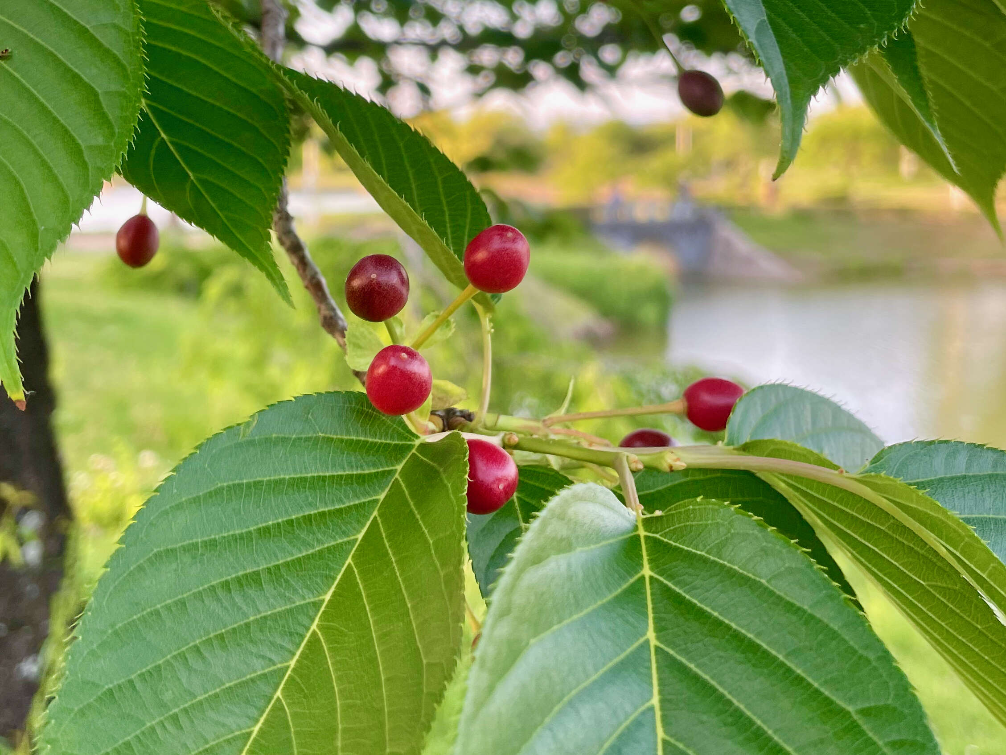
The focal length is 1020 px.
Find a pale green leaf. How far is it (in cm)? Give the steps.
Pixel: (400, 172)
Edges: (289, 69), (492, 305)
Size in pixels = √((492 - 289)² + (305 - 69)²) = 311 px
Real size ≈ 4.6 cm
Distance = focal length × real size / size in pixels = 1020 × 4.6 / 311 = 15.1 cm
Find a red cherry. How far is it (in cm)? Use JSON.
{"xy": [489, 476], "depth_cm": 14.0}
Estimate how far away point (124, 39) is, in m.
0.124
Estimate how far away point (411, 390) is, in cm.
14.2
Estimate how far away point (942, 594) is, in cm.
13.8
